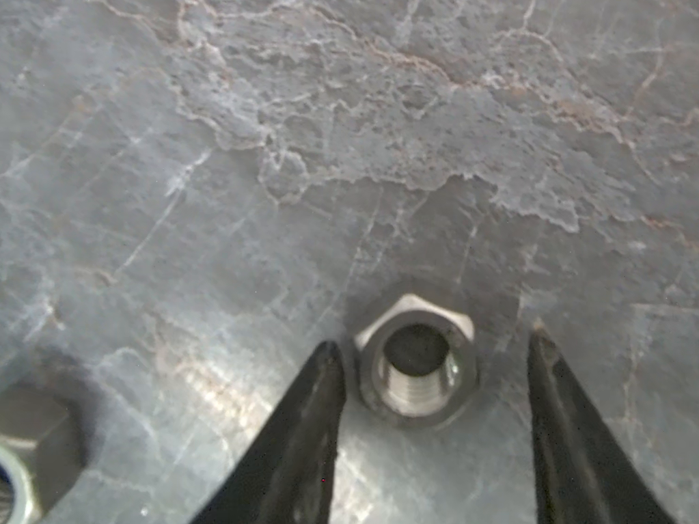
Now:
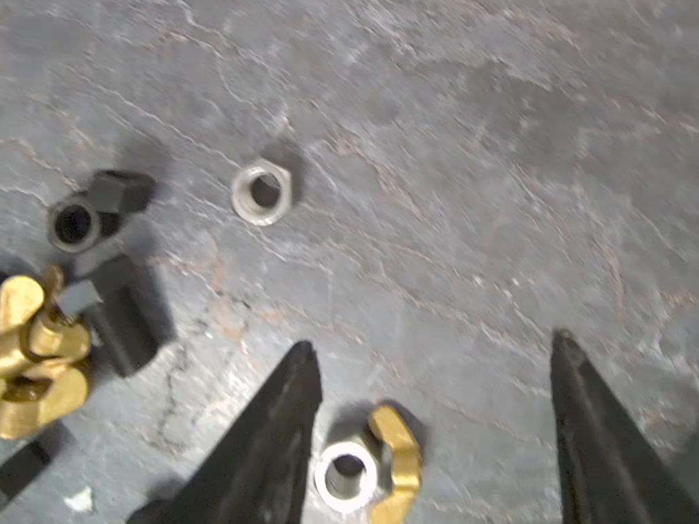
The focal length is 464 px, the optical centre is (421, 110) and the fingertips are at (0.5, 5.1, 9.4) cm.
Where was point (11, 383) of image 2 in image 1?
out of view
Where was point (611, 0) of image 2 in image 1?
[696, 46]
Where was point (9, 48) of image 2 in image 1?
out of view
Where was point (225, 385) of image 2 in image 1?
out of view
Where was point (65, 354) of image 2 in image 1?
out of view
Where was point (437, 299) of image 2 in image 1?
out of view
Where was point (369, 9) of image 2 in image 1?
[210, 81]
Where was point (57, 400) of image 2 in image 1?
out of view
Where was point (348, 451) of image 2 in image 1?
out of view
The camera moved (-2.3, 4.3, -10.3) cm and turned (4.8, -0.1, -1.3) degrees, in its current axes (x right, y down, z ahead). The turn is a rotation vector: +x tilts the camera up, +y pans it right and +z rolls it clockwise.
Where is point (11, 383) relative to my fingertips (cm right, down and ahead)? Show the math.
Match in image 1: out of view, so can't triangulate
Estimated depth: about 18.0 cm
Right of the camera: about -16.0 cm
Down from the camera: about 9.9 cm
From the fingertips = (right, down, depth) - fingertips = (-16.0, 9.9, 18.0) - (0.5, 5.1, 9.4) = (-16.5, 4.8, 8.6) cm
Between the fingers? no
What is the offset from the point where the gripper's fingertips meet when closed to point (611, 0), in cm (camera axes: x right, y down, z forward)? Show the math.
Match in image 1: (696, 46)
Lens distortion: small
Corrected for the turn = (696, 46) rotated by (-4.8, 0.1, 1.3) degrees = (696, 91)
Disparity in y = 91 - 0 = 91 px
Pixels from centre = 91 - 110 = -19 px
Depth = (focal length * move down - pixels from centre * move ahead) / disparity = (464 * 4.3 - (-19) * (-10.3)) / 91 = (1995.2 - 195.7) / 91 = 1799.5 / 91 = 19.8 cm
Right of the camera: about 8.1 cm
Down from the camera: about -4.4 cm
From the fingertips = (right, down, depth) - fingertips = (8.1, -4.4, 19.8) - (0.5, 5.1, 9.4) = (7.6, -9.5, 10.4) cm
Between the fingers? no
